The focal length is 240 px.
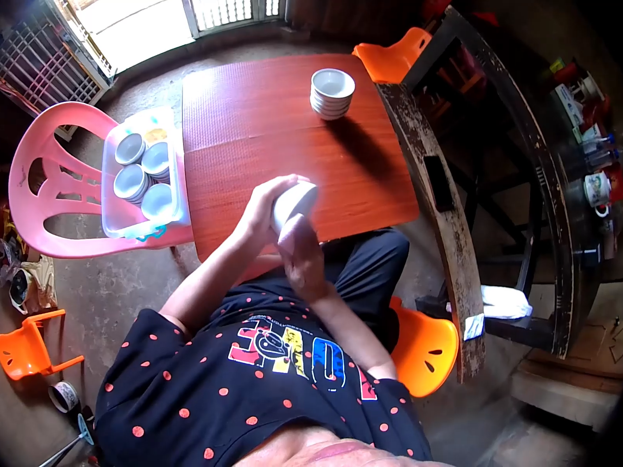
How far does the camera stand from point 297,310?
0.45m

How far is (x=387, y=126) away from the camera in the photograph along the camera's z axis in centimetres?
62.1

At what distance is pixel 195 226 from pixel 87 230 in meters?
1.09

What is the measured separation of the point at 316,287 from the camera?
14.86 inches

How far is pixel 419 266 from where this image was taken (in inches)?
46.77

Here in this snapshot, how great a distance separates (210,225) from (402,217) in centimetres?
48.0

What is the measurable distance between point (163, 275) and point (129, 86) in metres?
1.32

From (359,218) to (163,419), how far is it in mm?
539

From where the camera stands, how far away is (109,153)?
17.94 inches

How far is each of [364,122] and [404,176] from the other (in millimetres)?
186

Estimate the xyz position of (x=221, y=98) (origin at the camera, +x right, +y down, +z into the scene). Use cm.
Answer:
(-24.3, -37.6, 55.4)

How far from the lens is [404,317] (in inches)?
31.69

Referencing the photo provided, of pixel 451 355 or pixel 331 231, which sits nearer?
pixel 331 231

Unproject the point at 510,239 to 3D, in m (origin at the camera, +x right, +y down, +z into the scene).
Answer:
(1.229, 0.041, 1.094)

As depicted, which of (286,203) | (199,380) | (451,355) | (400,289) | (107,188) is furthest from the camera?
(400,289)

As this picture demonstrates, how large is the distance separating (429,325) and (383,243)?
1.406 ft

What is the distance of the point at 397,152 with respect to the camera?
2.026ft

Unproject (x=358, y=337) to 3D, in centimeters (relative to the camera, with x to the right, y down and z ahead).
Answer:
(8.7, 18.7, 39.9)

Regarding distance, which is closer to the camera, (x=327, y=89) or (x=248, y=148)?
(x=327, y=89)

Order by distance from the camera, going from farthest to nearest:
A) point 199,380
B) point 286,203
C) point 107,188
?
point 107,188
point 286,203
point 199,380

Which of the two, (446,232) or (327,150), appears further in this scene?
(446,232)

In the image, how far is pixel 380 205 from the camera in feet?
1.93

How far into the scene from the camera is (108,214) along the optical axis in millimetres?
439
